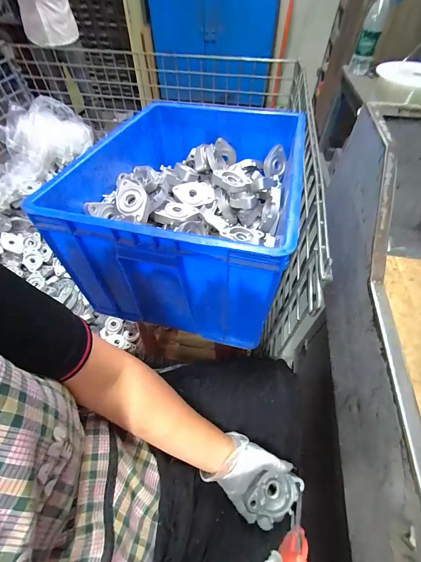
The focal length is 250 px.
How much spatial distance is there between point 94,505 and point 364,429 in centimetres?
32.4

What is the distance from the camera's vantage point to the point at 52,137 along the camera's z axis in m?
1.129

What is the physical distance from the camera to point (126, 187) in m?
0.520

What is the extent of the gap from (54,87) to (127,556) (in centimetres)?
152.1

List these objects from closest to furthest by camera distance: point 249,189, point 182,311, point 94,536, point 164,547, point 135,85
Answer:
point 94,536 → point 164,547 → point 182,311 → point 249,189 → point 135,85

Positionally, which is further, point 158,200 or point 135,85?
point 135,85

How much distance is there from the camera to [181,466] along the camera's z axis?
0.386m

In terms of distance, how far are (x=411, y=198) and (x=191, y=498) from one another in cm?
72.6

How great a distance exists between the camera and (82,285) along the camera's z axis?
1.733ft

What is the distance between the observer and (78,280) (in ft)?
1.685

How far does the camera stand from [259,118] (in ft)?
2.113

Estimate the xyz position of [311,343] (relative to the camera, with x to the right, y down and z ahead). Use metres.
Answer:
(0.334, 0.206, 0.831)

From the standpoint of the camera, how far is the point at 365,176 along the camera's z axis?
38.7 cm

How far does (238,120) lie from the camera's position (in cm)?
66.6

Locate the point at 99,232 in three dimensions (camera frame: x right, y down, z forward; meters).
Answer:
(-0.168, -0.073, 0.381)

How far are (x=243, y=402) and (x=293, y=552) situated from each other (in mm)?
181

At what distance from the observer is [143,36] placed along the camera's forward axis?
1955mm

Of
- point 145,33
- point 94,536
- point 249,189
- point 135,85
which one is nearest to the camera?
point 94,536

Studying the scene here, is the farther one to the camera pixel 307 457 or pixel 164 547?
pixel 307 457

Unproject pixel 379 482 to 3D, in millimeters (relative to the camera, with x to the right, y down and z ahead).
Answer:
(167, 199, 249)

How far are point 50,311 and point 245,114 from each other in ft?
2.104

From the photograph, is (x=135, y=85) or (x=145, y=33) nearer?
(x=135, y=85)

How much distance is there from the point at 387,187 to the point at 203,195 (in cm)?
39.5
